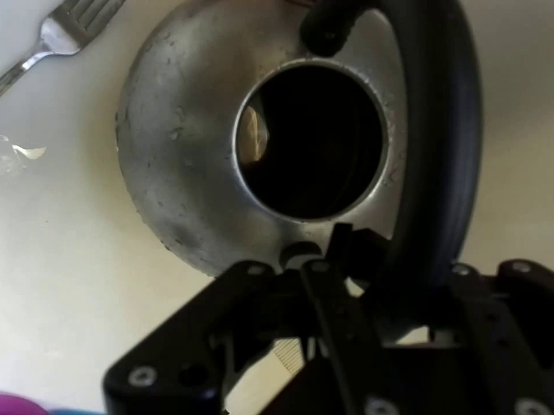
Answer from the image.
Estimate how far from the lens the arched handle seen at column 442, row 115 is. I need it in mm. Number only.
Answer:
99
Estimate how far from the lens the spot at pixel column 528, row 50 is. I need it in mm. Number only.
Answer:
245
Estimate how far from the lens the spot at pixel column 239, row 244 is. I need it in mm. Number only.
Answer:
215
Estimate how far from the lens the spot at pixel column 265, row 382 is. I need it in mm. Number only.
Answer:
114
